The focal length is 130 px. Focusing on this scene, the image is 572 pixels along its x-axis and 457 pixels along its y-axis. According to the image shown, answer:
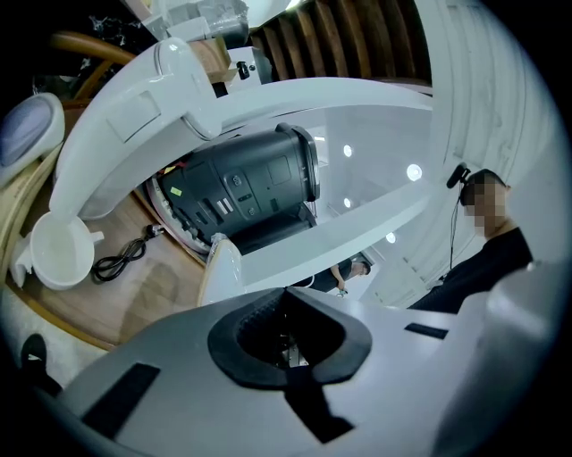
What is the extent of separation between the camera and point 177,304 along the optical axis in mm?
237

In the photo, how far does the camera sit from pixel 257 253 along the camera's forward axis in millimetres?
909

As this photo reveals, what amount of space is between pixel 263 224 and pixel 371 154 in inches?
108.55

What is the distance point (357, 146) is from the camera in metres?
2.575

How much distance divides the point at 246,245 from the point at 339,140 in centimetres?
295.7

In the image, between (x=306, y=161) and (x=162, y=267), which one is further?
(x=306, y=161)

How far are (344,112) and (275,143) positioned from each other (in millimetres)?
2824

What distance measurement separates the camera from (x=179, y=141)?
0.102m

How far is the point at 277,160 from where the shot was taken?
0.718m

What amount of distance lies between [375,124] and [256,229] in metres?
2.938

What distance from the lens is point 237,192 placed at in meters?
0.748

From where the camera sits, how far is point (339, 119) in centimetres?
230.5

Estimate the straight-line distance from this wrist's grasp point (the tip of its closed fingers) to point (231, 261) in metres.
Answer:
0.229

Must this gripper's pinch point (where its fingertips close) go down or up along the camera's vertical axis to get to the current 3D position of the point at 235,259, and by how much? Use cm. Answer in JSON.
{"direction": "down", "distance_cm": 3.1}

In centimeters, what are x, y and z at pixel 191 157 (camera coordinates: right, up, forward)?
(-53.8, 39.1, 63.5)

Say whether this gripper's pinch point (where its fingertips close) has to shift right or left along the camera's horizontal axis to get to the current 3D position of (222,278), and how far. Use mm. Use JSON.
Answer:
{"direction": "left", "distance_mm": 130}

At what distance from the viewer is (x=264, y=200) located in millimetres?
852

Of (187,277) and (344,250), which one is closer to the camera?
(187,277)

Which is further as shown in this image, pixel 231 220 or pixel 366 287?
pixel 366 287

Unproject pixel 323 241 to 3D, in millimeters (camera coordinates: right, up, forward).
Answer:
(248, -107, 862)

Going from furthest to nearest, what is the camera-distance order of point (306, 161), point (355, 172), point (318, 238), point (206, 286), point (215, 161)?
1. point (355, 172)
2. point (318, 238)
3. point (306, 161)
4. point (215, 161)
5. point (206, 286)

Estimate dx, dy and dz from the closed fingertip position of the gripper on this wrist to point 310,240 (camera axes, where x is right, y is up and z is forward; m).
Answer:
(0.161, -0.049, 0.780)

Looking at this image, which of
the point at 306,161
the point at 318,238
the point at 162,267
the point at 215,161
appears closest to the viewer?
the point at 162,267

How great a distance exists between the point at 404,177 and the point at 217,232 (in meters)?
2.971

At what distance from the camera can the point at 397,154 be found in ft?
6.095

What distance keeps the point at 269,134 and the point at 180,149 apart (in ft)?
2.394

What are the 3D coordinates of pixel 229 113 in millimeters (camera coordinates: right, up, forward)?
(-220, 440, 417)
